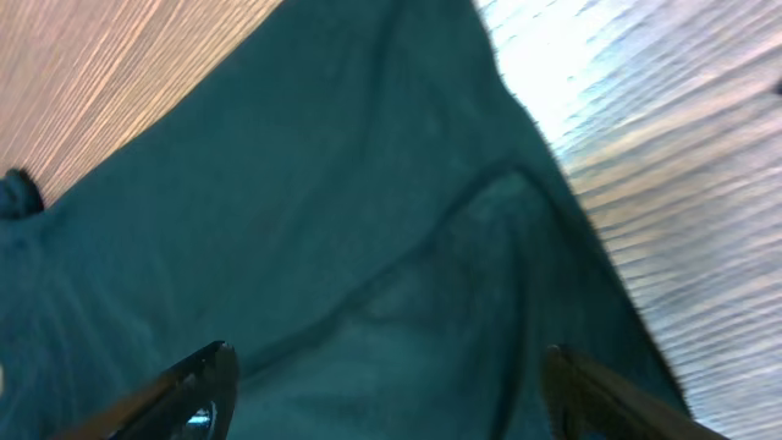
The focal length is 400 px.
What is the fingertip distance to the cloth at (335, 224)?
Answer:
143 millimetres.
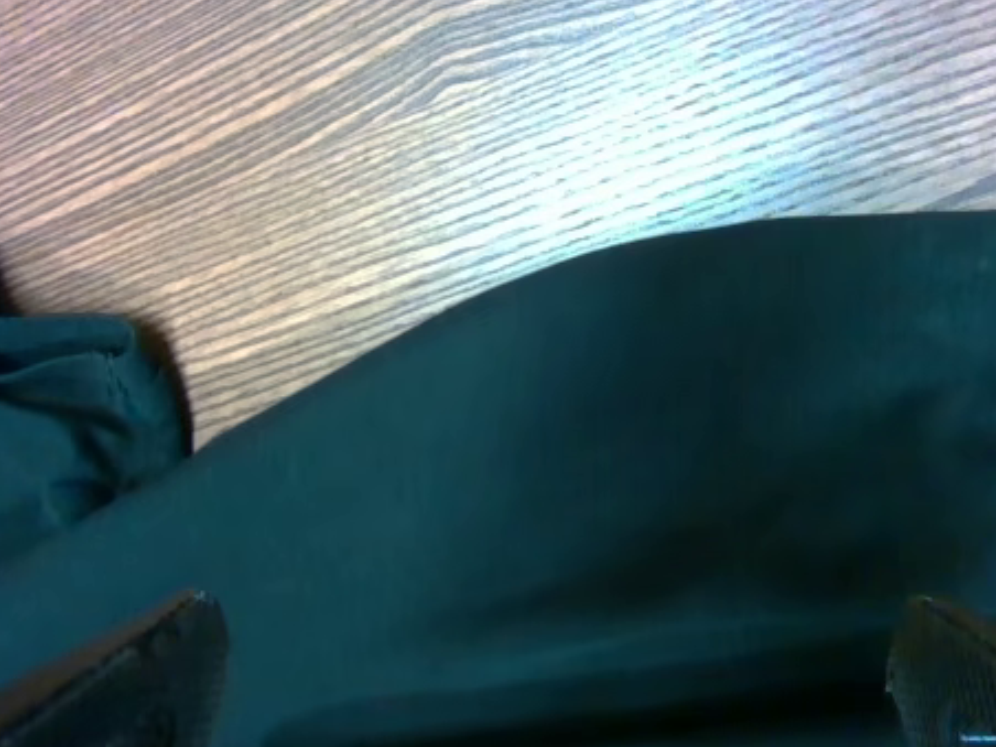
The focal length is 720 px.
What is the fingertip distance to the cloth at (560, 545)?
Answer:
139 millimetres.
